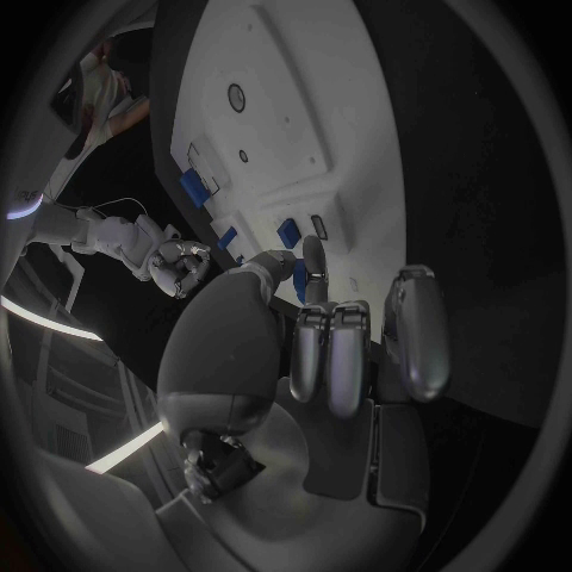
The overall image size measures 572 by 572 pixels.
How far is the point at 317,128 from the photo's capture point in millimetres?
89

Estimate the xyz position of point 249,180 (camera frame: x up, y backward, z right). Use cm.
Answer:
(9.5, -16.3, -4.3)

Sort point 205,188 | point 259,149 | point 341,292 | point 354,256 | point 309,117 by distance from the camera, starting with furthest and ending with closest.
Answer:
point 205,188 > point 341,292 > point 354,256 > point 259,149 > point 309,117

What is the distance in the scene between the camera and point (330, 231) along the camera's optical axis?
0.464 ft

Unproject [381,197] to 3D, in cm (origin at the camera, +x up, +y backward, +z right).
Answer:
(5.1, -9.8, 6.7)

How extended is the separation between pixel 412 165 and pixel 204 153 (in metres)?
0.223

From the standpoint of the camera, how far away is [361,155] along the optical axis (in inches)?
3.45

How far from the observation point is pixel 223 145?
0.516ft

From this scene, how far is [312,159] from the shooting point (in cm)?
10.3

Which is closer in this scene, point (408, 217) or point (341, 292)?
point (408, 217)

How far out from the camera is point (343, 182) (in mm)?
110

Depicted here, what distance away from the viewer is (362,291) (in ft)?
0.586

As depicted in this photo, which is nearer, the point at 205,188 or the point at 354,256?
the point at 354,256

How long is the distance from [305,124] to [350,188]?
0.051 m

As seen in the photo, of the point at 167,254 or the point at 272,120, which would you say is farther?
the point at 167,254

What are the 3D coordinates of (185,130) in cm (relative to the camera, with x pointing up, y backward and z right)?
(19.3, -17.4, -15.9)

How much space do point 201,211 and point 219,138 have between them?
28.1cm

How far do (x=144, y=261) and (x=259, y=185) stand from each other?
0.290 meters

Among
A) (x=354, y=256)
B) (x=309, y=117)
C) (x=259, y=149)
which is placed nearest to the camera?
(x=309, y=117)

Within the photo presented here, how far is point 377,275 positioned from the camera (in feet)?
0.488

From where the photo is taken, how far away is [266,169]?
0.138 meters

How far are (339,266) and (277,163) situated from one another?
11.0 cm

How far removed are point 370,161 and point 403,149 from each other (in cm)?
2.3
